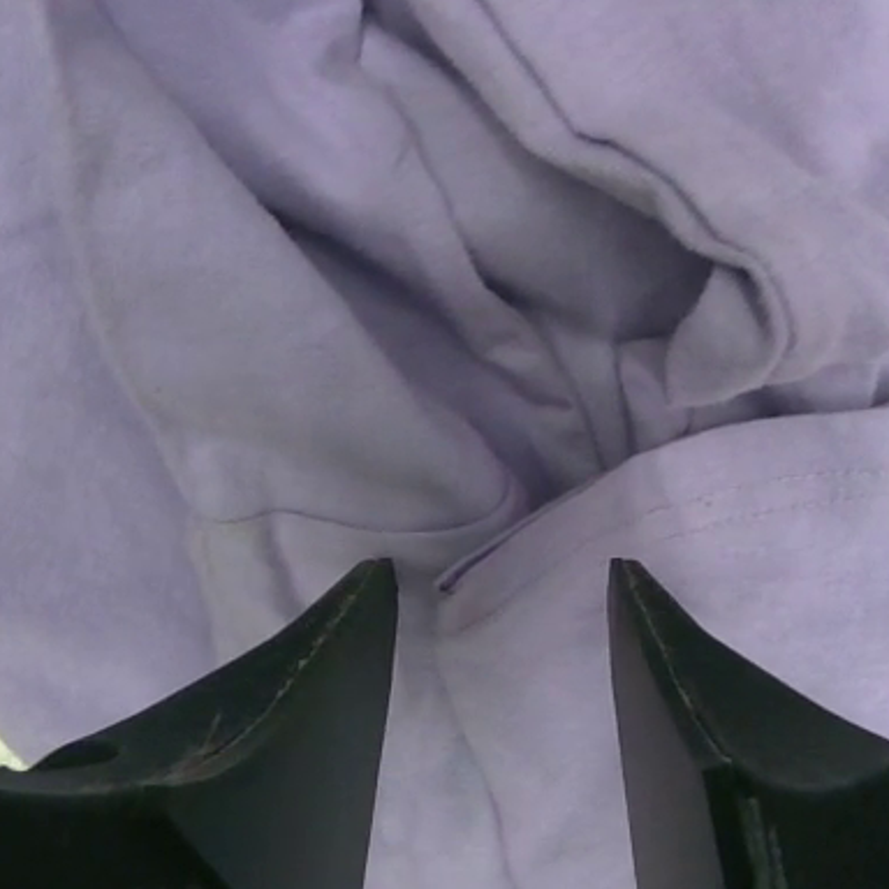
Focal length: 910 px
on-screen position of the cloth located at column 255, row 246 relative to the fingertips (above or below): Above.
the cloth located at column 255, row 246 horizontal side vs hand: Left.
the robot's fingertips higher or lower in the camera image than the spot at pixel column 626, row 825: Higher.
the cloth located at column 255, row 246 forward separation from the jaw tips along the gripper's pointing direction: 21 mm.
